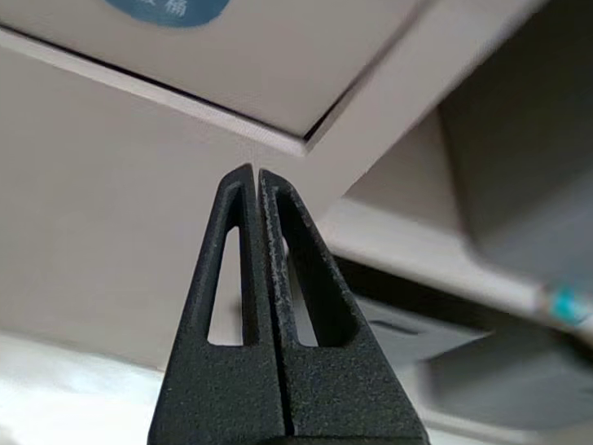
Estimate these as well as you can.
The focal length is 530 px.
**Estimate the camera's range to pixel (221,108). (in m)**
~0.407 metres.

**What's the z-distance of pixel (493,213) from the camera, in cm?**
~63.7 centimetres.

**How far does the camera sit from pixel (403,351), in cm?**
~81.7 centimetres.

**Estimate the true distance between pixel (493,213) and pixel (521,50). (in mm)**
~198 millimetres.

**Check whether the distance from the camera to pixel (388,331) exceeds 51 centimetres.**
Yes.

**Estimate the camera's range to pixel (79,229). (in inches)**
~20.5 inches.

